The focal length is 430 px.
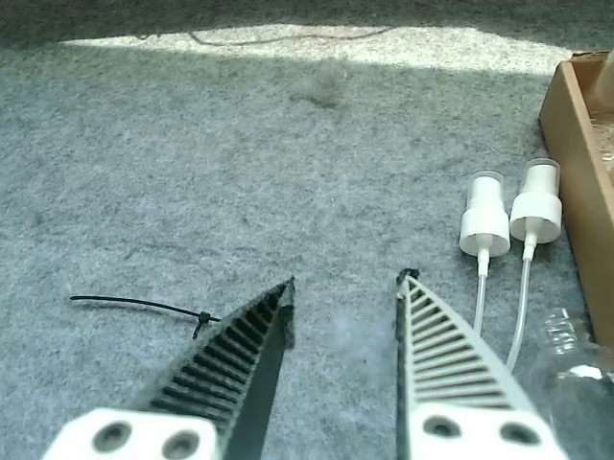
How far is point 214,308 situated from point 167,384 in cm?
13.5

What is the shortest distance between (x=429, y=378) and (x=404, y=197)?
0.524 feet

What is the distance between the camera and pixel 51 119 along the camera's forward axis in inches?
12.00

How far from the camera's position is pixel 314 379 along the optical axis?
0.201m

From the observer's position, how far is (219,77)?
1.004 ft

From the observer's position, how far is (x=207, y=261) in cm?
23.7

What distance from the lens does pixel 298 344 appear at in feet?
0.686

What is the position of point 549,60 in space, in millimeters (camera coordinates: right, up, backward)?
(156, 108, -279)

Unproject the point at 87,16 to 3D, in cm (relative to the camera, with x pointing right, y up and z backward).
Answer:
(-18.0, 17.6, -35.8)

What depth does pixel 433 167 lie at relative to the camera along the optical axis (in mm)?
249

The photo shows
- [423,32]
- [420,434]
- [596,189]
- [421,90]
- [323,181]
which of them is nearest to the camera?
[420,434]

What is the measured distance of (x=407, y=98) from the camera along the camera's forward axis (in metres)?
0.276

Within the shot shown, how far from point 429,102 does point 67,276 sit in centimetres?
23.8

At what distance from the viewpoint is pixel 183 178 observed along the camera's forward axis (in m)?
0.266

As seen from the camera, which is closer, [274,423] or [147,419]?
[147,419]

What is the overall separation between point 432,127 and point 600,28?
143 mm

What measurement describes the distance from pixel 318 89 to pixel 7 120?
224 mm

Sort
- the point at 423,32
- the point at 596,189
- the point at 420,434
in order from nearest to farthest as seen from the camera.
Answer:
the point at 420,434 < the point at 596,189 < the point at 423,32

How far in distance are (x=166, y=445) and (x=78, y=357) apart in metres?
0.176

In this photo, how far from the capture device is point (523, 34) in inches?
11.51

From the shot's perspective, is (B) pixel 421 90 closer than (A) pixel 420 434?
No

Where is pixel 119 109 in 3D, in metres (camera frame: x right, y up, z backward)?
(-0.130, 0.083, -0.302)

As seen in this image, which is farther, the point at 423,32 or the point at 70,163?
the point at 423,32
